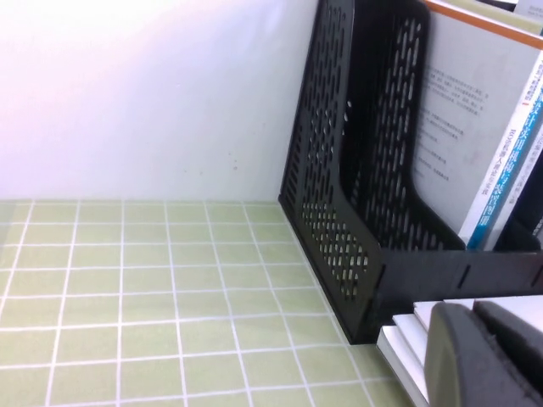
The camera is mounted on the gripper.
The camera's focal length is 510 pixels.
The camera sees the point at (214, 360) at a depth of 425 mm.
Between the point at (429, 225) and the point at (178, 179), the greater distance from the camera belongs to the point at (178, 179).
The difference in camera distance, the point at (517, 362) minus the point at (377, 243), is -338 mm.
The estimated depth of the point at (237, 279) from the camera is 523 mm.
